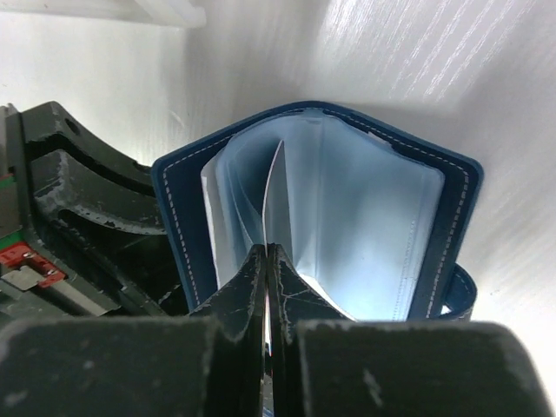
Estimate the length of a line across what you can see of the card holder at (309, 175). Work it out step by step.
True size ≈ 11.6 cm
Edge pixels: (158, 201), (468, 217)
Size in the image = √((468 - 158)² + (217 - 201)²) = 310 px
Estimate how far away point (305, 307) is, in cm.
8.5
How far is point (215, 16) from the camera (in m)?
0.163
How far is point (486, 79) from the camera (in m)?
0.134
